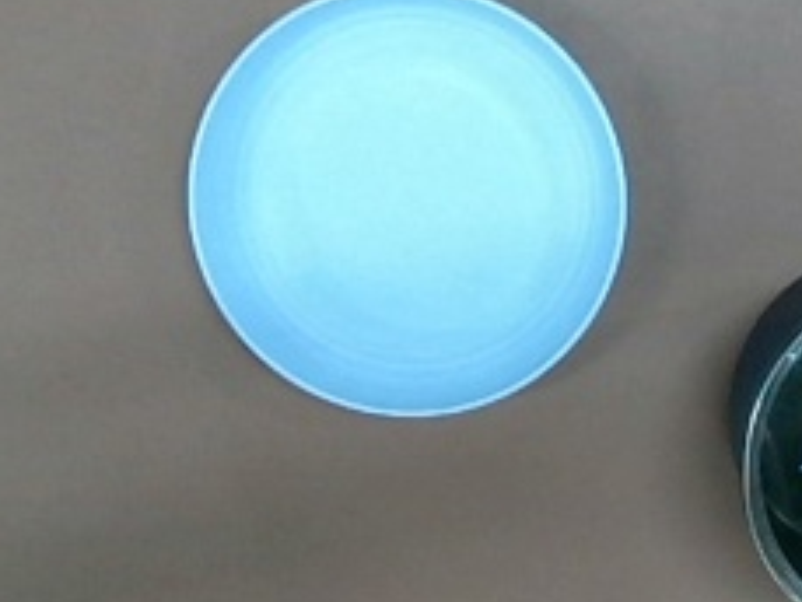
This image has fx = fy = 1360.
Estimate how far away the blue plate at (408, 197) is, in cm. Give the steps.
Actual size ≈ 20.1 cm
Edge pixels: (187, 199), (628, 199)
Size in pixels = 628 − 187 = 441 px
Depth = focal length × actual size / size in pixels = 1360 × 20.1 / 441 = 62.0 cm
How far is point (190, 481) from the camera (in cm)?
65.6
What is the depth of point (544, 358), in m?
0.627
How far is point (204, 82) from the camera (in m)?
0.633
